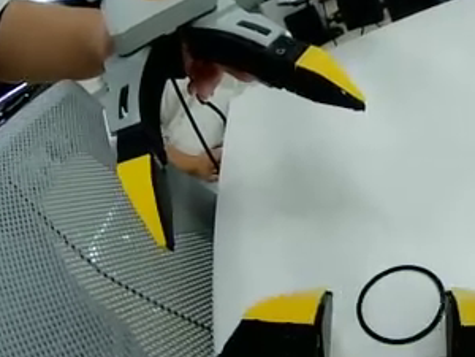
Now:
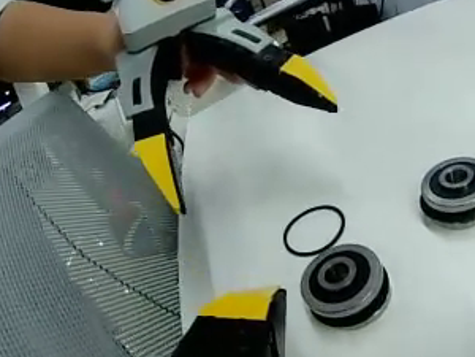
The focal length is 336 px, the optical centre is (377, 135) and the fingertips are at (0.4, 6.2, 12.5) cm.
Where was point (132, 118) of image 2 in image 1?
[116, 133]
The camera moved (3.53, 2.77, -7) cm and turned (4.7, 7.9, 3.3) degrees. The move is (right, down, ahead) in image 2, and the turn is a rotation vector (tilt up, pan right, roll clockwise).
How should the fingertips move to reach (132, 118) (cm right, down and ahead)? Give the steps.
Same point in image 1: (116, 133)
Lens distortion: too large to triangulate
Estimated depth ≈ 16.4 cm
Right of the camera ≈ -14.9 cm
Down from the camera ≈ -1.0 cm
Offset = (right, down, depth) − fingertips = (-14.9, -1.0, 16.4) − (0.4, 6.2, 12.5) = (-15.3, -7.2, 3.9) cm
Between the fingers? no
